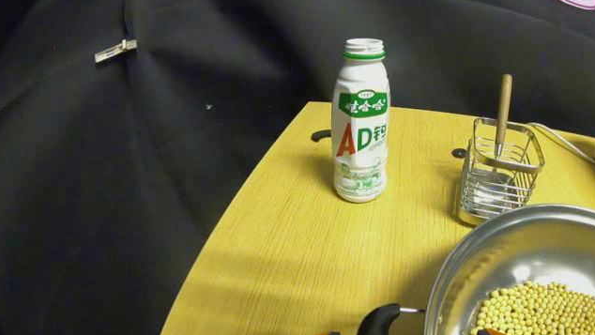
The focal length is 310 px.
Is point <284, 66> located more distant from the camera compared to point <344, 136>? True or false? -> True.
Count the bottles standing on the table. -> There is one bottle on the table.
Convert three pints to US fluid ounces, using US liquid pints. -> Three US liquid pints equal 48 US fluid ounces.
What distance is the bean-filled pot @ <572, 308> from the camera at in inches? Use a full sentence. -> Along the camera's viewing axis, the bean-filled pot @ <572, 308> is 6.1 inches out.
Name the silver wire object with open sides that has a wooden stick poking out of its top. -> A small metal basket
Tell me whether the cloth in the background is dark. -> Yes, the cloth in the background is dark.
